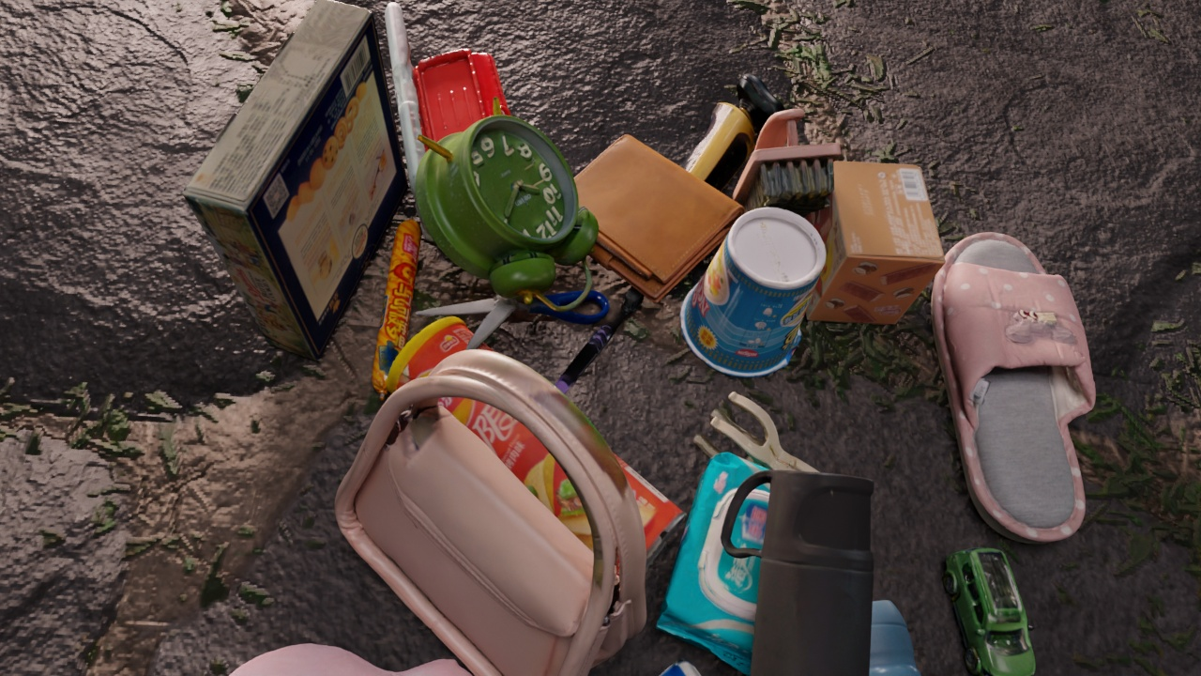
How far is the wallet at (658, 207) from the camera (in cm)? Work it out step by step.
Edges: (581, 169), (704, 258)
True span across the line of sight: about 12.2 cm
Apparent span = sqrt((704 - 581)^2 + (258 - 169)^2) = 152 px
Focal length: about 860 px
Depth = focal length * true span / apparent span = 860 * 12.2 / 152 = 69.0 cm
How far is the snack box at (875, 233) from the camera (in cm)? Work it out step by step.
Edges: (877, 163), (877, 324)
True span across the line of sight: about 12.9 cm
Apparent span = 324 - 163 = 161 px
Depth = focal length * true span / apparent span = 860 * 12.9 / 161 = 68.9 cm
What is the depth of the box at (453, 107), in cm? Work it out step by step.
Edges: (386, 6), (413, 185)
True span across the line of sight: about 14.9 cm
Apparent span = sqrt((413 - 386)^2 + (185 - 6)^2) = 181 px
Depth = focal length * true span / apparent span = 860 * 14.9 / 181 = 70.8 cm
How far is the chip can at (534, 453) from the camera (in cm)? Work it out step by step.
Edges: (405, 344), (666, 542)
True span across the line of sight: about 22.3 cm
Apparent span = sqrt((666 - 405)^2 + (542 - 344)^2) = 328 px
Depth = focal length * true span / apparent span = 860 * 22.3 / 328 = 58.5 cm
